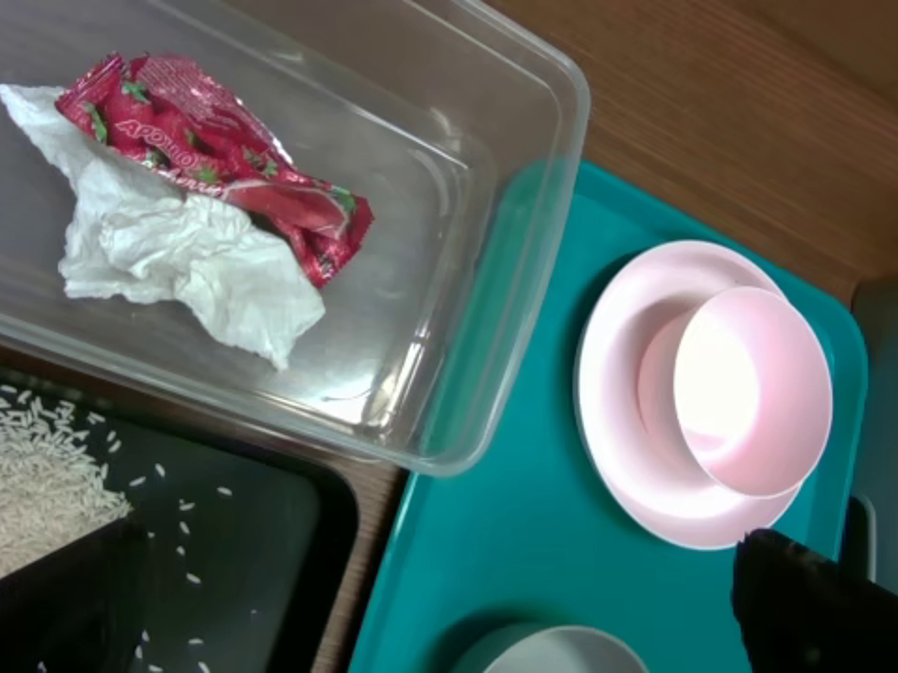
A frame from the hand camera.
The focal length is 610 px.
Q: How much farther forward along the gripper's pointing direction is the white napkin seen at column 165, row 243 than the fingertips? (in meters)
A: Around 0.176 m.
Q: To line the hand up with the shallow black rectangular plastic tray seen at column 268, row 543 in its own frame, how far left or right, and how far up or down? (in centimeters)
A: Left by 8.5 cm; down by 14.4 cm.
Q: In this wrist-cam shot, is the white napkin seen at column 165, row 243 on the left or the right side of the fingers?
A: Left.
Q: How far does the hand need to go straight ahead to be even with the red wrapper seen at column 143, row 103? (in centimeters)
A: Around 19.5 cm.
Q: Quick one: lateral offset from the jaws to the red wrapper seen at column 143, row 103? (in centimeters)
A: Left by 12.5 cm.
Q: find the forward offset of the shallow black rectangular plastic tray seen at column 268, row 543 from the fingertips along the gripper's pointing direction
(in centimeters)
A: Around 14.7 cm.
